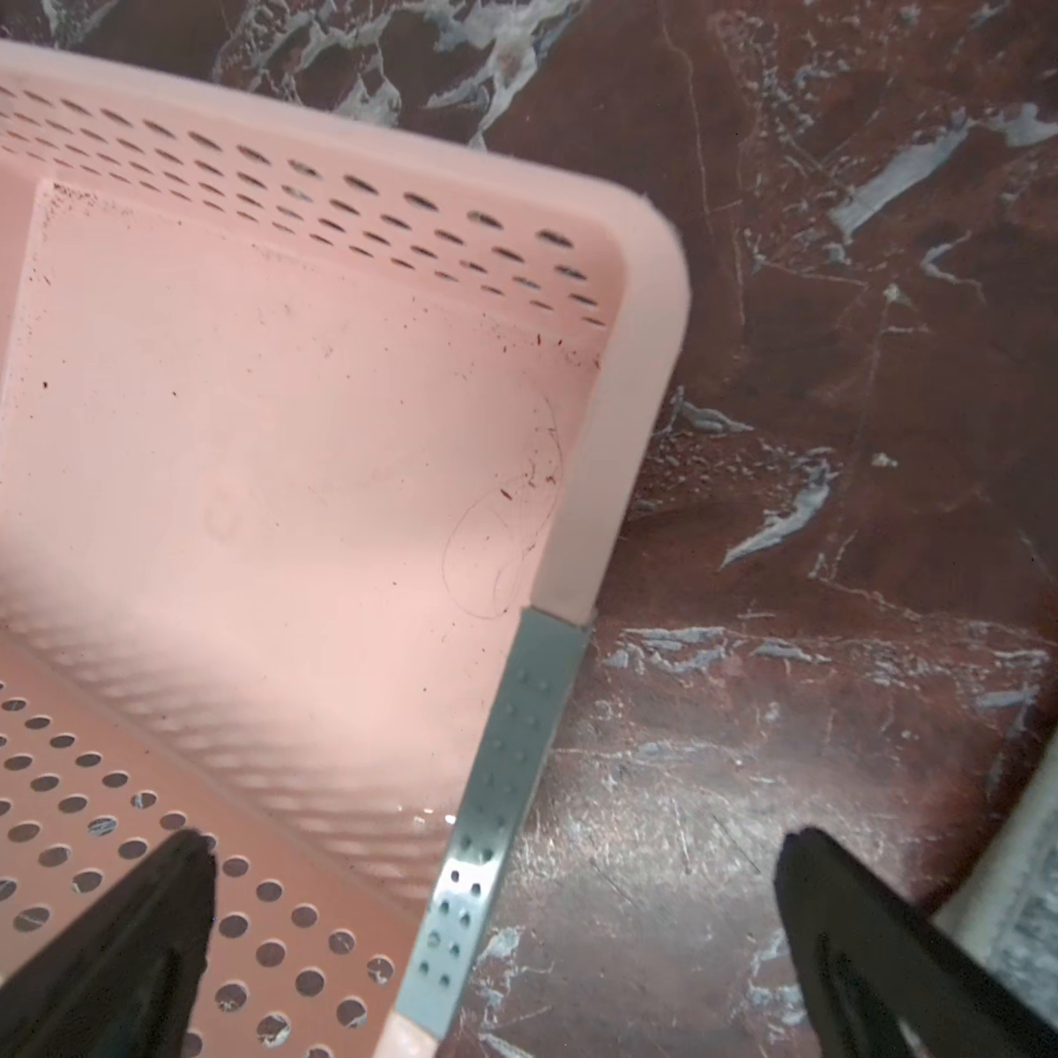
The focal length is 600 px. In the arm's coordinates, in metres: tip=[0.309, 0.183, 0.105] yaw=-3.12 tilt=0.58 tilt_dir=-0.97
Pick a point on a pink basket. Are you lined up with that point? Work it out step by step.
Pink basket: at (287, 365)
Where the gripper would land: (517, 828)
Error right in the image ≈ -0.110 m
Error up in the image ≈ 0.104 m
Image right, in the arm's axes = (cos(yaw), sin(yaw)) = (cos(-3.12), sin(-3.12)) = (-1.000, -0.022)
Image up, in the arm's axes = (-sin(yaw), cos(yaw)) = (0.022, -1.000)
Move = error right * image right + error up * image up = -0.110 * (-1.000, -0.022) + 0.104 * (0.022, -1.000) = (0.112, -0.102) m
Target = tip + move = (0.309, 0.183) + (0.112, -0.102) = (0.421, 0.081) m
Distance to move = sqrt(0.112^2 + (-0.102)^2) = 0.151 m
Lined up (within 0.02 m)? 0.151 >= 0.02, so no
